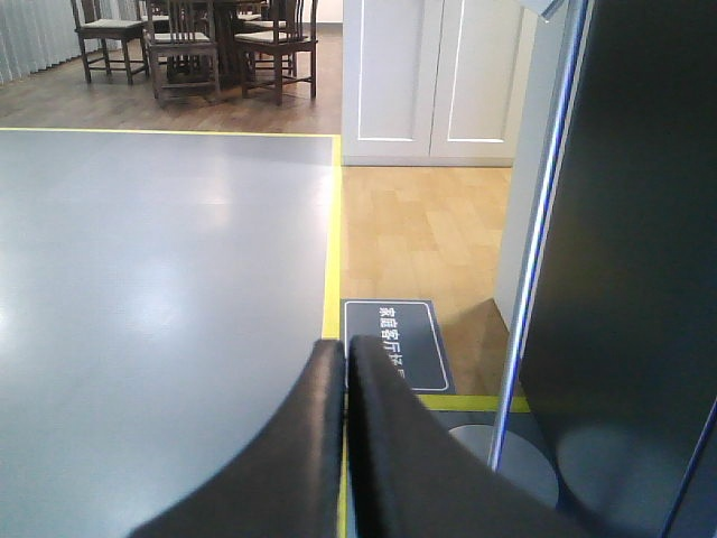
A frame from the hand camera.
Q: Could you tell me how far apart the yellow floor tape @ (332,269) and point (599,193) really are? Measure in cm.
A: 115.4 cm
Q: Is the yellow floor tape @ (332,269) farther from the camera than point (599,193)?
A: yes
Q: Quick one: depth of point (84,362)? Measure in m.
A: 1.574 m
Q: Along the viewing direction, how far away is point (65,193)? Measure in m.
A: 2.695 m
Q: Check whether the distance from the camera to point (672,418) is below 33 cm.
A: no
